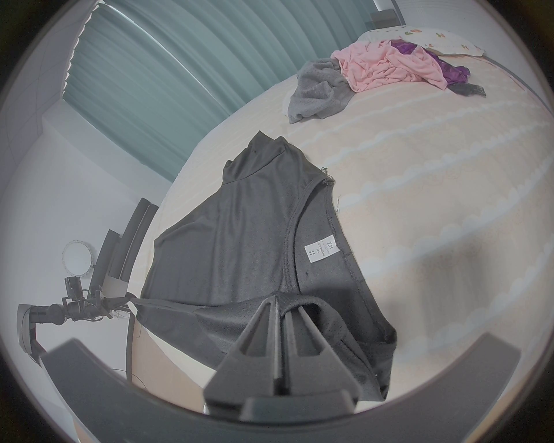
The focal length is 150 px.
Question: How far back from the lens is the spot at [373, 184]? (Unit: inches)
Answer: The depth is 6 in.

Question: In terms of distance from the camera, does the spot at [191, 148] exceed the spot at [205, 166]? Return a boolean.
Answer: True

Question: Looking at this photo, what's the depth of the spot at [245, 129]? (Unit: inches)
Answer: 21 in from the camera.

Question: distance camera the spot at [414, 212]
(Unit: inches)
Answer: It's about 4 in away.

